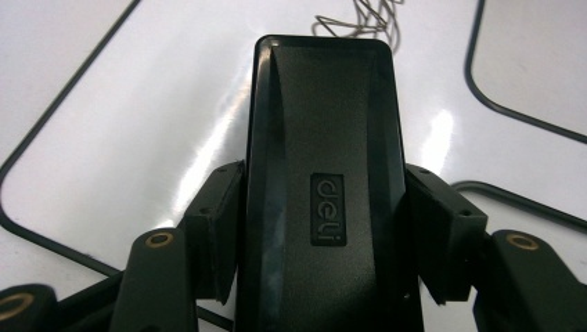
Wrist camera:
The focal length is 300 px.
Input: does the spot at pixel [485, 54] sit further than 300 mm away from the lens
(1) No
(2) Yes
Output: 1
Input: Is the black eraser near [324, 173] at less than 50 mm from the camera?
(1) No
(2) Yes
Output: 1
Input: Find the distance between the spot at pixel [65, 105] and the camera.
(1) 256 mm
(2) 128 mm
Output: 2
